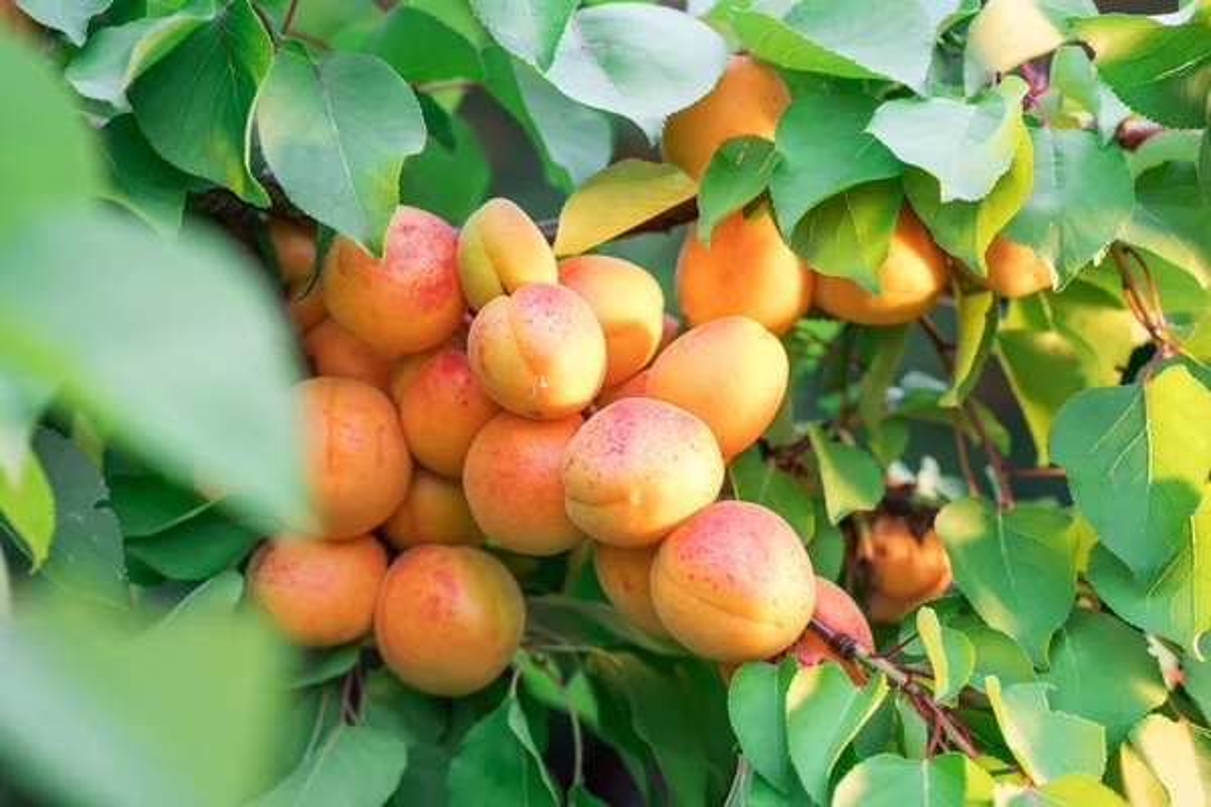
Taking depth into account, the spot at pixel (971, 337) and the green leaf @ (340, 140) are 8 inches apart.
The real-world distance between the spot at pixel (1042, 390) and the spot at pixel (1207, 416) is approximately 5 inches.
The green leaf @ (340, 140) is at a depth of 24 inches.
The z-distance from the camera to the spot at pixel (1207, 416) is 24 inches.
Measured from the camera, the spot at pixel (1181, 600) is 24 inches away.
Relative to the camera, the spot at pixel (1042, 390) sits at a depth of 28 inches.
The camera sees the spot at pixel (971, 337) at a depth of 26 inches.
